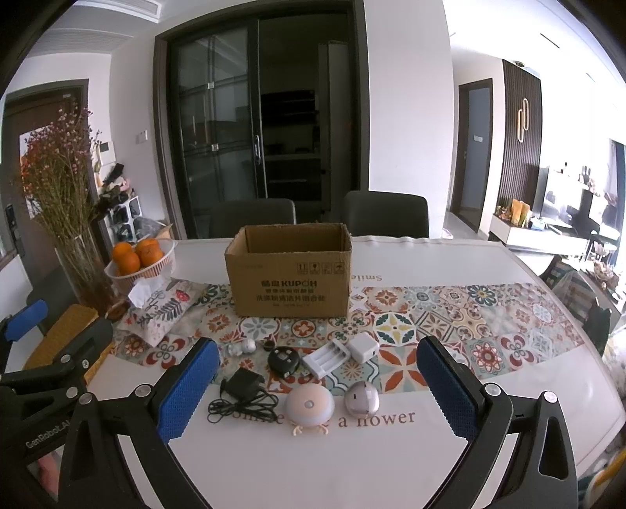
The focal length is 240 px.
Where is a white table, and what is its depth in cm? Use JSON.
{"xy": [313, 462], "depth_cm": 24.5}
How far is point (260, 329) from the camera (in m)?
0.469
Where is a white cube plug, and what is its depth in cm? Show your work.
Location: (363, 347)
Edge pixels: (351, 356), (373, 338)
Apparent size = sqrt((373 - 351)^2 + (356 - 338)^2) = 28 px
Physical size ≈ 4.8 cm
Distance = focal length * physical size / apparent size = 240 * 4.8 / 28 = 41.1 cm
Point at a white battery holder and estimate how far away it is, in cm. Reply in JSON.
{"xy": [327, 357], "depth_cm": 39.8}
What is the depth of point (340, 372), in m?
0.377
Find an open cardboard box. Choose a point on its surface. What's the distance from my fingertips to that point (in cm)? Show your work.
Where the fingertips would meet: at (318, 336), depth ≈ 12.9 cm
Open cardboard box: at (288, 274), depth ≈ 43.3 cm
Forward = object depth - fingertip depth = 43.3 - 12.9 = 30.4 cm
Right of the fingertips ≈ -5.1 cm
Down from the fingertips ≈ -2.8 cm
Straight-line distance = sqrt(forward^2 + right^2 + down^2) = sqrt(30.4^2 + (-5.1)^2 + (-2.8)^2) = 31.0 cm
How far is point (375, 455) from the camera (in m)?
0.249
